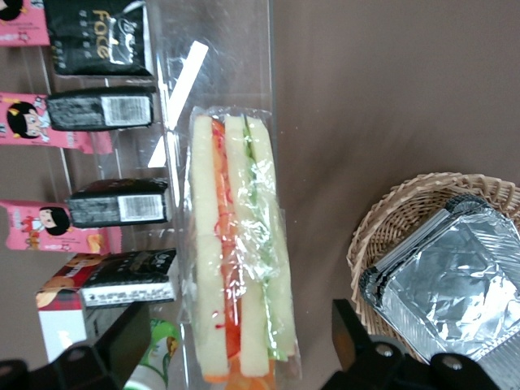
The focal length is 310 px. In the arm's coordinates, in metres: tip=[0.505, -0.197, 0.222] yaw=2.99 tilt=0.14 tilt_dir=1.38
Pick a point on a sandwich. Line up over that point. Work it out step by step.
Sandwich: at (237, 251)
Going straight down, the gripper lands at: (243, 302)
Gap right in the image ≈ -0.003 m
Gap up in the image ≈ 0.025 m
Image right, in the arm's axes = (cos(yaw), sin(yaw)) = (cos(2.99), sin(2.99)) = (-0.989, 0.151)
Image up, in the arm's axes = (-sin(yaw), cos(yaw)) = (-0.151, -0.989)
Move = gap right × image right + gap up × image up = -0.003 × (-0.989, 0.151) + 0.025 × (-0.151, -0.989) = (-0.001, -0.025) m
New position = tip + move = (0.505, -0.197) + (-0.001, -0.025) = (0.504, -0.222) m
Length of the move = √((-0.001)² + (-0.025)²) = 0.025 m
Lined up already (within 0.02 m)? 0.025 ≥ 0.02, so no
